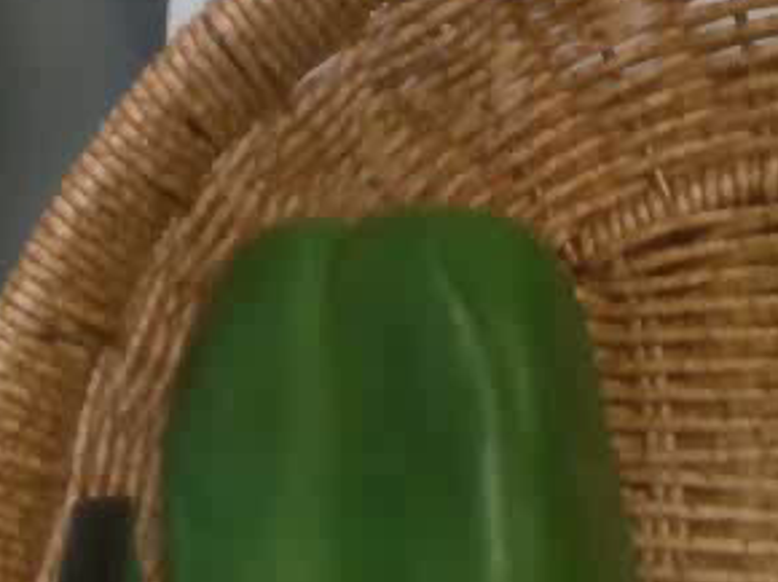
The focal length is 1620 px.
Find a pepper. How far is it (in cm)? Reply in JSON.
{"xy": [406, 476], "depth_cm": 22.5}
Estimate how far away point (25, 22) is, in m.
0.570
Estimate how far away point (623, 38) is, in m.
0.267
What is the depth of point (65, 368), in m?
0.261
